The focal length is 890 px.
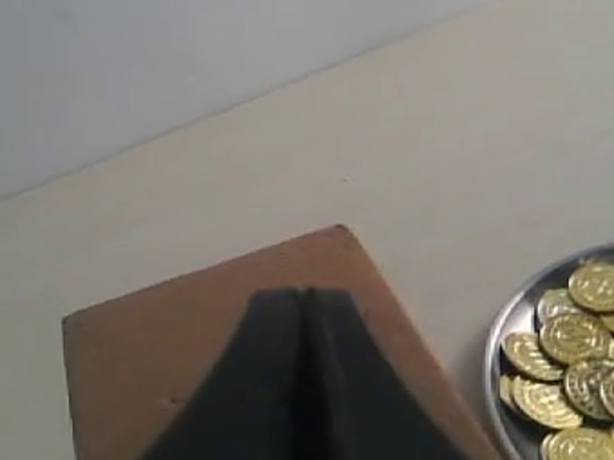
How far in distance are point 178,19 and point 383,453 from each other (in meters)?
0.636

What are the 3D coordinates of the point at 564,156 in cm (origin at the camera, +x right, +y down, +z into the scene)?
(17.4, -5.0, 60.6)

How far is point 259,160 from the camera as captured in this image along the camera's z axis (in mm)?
672

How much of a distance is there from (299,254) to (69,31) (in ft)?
1.109

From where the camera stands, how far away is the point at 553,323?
0.475 metres

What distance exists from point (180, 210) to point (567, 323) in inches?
11.18

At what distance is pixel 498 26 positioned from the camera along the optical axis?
774 mm

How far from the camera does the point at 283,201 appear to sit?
0.622 m

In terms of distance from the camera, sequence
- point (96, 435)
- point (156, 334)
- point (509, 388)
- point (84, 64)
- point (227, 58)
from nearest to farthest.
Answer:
point (96, 435) → point (156, 334) → point (509, 388) → point (84, 64) → point (227, 58)

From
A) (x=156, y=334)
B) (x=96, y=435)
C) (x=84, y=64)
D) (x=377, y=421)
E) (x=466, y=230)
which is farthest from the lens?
(x=84, y=64)

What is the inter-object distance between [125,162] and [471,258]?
299 millimetres

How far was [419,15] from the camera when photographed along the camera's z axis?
2.586 feet

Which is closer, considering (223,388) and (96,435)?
(223,388)

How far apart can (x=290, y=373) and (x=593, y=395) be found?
0.376m

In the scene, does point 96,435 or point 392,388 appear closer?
point 392,388

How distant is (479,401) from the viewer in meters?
0.459

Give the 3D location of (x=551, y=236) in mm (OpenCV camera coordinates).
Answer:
(148, 3, 546)

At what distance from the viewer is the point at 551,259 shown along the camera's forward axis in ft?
1.735

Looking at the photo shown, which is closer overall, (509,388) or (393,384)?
(393,384)

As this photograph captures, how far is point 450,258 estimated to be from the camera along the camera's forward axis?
546 millimetres

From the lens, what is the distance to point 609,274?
0.493 metres

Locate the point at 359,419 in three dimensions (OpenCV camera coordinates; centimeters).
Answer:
(0.5, 1.7, 8.6)

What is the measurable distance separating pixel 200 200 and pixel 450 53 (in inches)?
10.30
